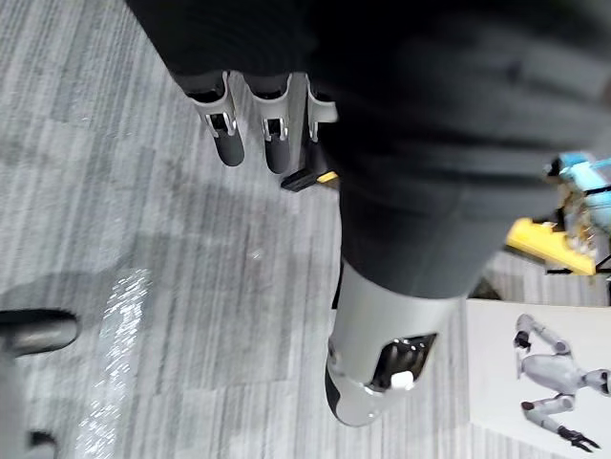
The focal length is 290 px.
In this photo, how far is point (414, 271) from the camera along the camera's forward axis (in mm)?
74

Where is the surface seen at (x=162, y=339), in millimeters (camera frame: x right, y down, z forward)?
(-292, 196, 549)

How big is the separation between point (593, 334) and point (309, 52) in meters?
1.186

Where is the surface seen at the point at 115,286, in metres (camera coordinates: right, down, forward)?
(-0.363, 0.088, 0.522)

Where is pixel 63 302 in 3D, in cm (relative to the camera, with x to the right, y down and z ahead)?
(-42.5, 10.9, 48.1)

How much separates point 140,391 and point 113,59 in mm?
630

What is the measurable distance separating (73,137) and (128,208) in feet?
0.496

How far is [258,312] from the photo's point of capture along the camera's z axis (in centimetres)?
66.0

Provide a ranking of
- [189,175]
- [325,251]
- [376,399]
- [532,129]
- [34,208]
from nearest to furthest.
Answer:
[532,129]
[376,399]
[34,208]
[189,175]
[325,251]

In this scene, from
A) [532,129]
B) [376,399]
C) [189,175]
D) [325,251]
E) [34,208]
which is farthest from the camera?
[325,251]

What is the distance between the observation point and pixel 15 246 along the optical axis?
0.454 m

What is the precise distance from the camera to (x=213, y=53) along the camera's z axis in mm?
68

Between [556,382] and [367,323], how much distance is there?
116.4cm

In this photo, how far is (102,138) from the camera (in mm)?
532

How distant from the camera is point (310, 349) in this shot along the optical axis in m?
0.731

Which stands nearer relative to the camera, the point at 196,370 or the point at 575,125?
the point at 575,125

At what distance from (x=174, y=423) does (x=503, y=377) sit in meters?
1.050

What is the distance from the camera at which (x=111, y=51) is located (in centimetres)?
55.3

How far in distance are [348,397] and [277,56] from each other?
0.115 meters

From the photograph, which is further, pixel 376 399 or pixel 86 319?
pixel 86 319

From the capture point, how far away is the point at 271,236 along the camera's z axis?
0.702 m

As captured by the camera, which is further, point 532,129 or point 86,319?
point 86,319

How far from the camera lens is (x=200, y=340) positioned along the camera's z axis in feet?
1.918
